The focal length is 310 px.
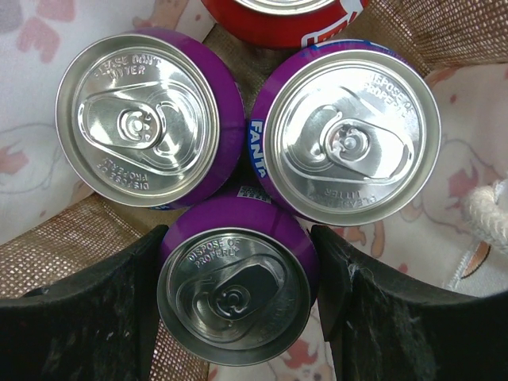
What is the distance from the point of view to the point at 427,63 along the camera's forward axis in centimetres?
16.6

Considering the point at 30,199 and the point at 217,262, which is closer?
the point at 217,262

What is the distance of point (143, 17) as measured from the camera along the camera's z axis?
140 mm

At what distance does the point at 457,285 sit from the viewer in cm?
10.4

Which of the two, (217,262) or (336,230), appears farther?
(336,230)

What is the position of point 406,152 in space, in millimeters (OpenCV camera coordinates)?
(46, -12, 96)

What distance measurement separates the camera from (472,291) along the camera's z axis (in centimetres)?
9.8

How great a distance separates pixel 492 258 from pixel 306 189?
0.060m

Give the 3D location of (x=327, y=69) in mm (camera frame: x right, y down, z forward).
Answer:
(21, -36, 92)

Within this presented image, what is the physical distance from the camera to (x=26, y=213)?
5.52 inches

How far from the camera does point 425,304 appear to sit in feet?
0.167

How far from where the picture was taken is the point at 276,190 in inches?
4.02

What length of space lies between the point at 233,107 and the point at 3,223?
0.109 m

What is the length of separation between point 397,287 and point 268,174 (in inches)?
1.93

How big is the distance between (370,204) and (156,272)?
0.079 m

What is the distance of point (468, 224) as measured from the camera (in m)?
0.102

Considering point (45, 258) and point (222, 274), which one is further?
point (45, 258)
